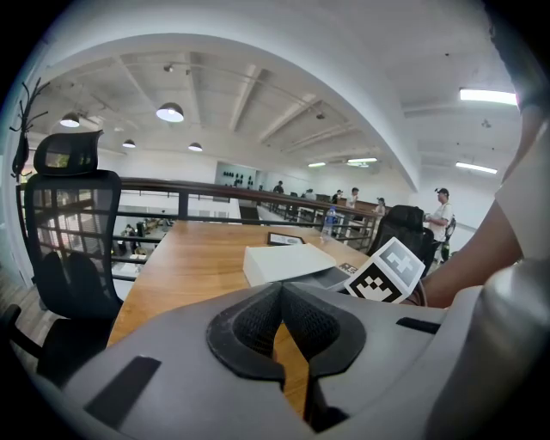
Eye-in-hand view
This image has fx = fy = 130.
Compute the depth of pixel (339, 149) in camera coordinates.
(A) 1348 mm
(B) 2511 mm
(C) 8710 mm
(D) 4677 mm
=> (D)
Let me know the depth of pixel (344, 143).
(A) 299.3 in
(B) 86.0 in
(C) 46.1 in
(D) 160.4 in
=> (D)
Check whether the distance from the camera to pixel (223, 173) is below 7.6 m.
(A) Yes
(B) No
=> (A)
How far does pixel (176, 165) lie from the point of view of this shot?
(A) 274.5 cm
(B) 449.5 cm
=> (B)
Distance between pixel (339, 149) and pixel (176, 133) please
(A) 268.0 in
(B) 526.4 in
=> (A)
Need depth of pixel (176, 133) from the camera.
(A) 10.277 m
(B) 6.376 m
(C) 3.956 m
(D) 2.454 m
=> (C)
